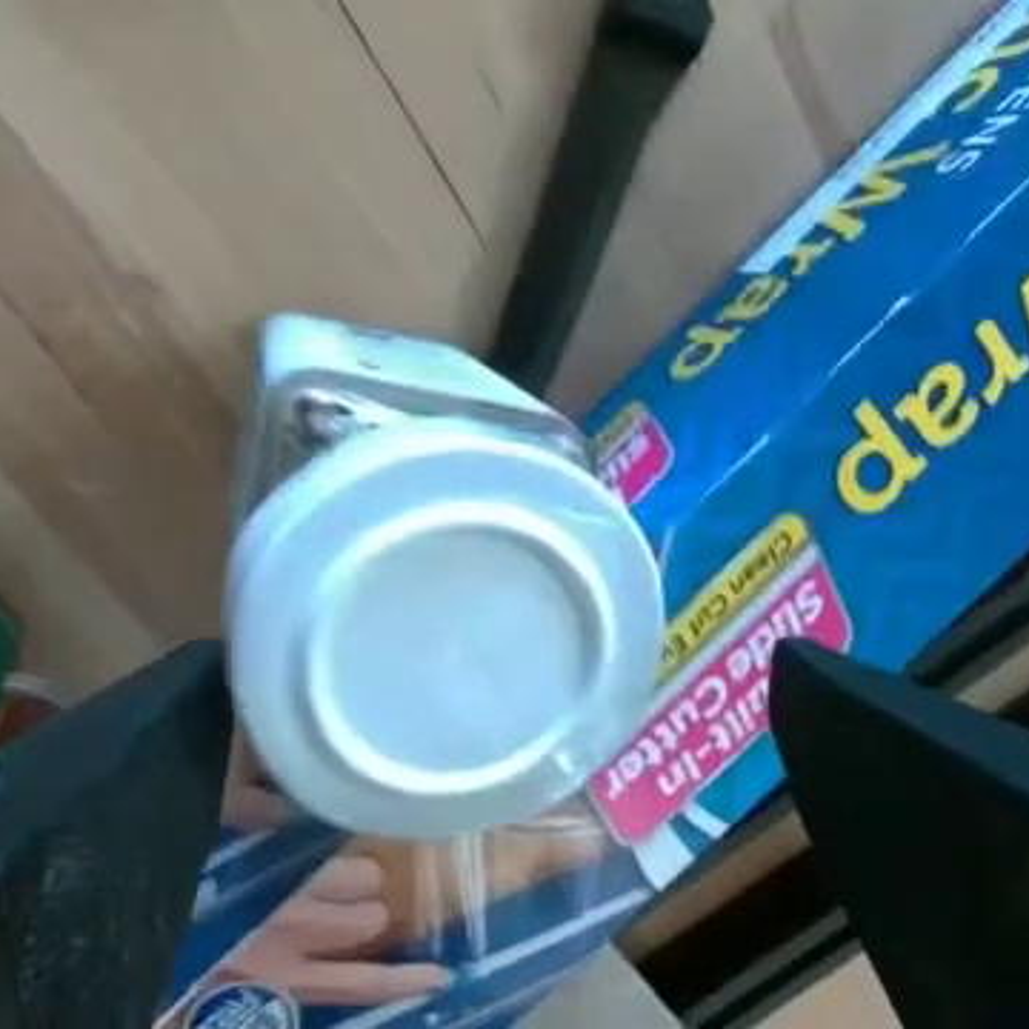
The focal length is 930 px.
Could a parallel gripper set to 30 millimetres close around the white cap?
No.
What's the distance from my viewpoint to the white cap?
92 millimetres.
